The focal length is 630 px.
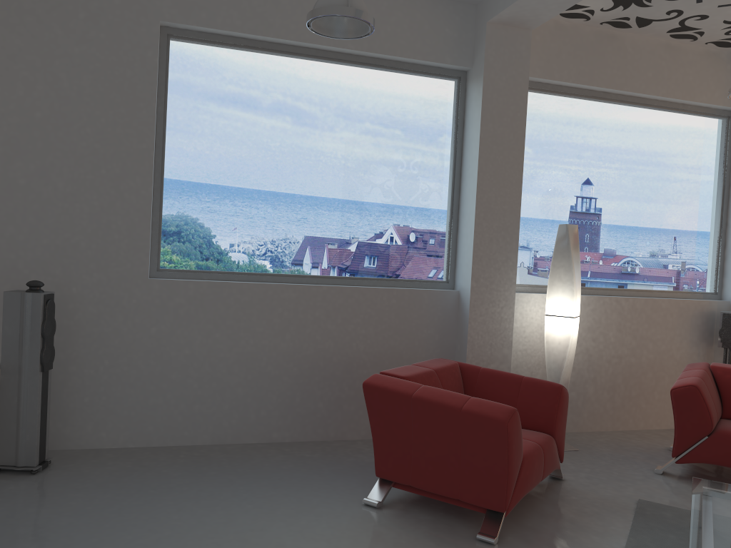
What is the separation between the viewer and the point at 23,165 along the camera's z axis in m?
4.20

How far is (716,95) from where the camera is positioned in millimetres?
5816

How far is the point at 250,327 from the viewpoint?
4685 mm

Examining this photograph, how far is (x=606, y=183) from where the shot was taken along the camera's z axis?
18.6 ft

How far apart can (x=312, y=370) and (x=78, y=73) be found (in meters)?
2.65

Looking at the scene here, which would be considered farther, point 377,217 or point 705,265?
point 705,265

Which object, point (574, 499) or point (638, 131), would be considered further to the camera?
point (638, 131)

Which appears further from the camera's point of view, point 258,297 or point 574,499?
point 258,297

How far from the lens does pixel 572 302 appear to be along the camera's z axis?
16.1 ft

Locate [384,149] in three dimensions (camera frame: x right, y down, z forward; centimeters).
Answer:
(15, -99, 505)

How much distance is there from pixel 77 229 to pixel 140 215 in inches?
16.6

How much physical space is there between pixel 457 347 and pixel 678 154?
2851 millimetres

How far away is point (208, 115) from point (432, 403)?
2.68 meters

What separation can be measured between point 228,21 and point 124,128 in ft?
3.50

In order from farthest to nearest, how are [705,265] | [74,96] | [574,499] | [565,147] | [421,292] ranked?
[705,265] > [565,147] > [421,292] > [74,96] > [574,499]

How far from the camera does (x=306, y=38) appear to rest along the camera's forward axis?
15.4ft

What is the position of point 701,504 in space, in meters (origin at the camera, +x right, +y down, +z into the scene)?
(1.69, 1.16, 3.18)

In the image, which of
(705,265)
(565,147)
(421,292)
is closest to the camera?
(421,292)

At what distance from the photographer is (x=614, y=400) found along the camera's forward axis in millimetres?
5649

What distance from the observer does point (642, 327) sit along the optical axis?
18.7ft

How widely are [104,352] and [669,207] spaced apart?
501 cm

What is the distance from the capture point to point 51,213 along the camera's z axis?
426cm

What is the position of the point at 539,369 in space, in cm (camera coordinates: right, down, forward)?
(149, 82, 541)
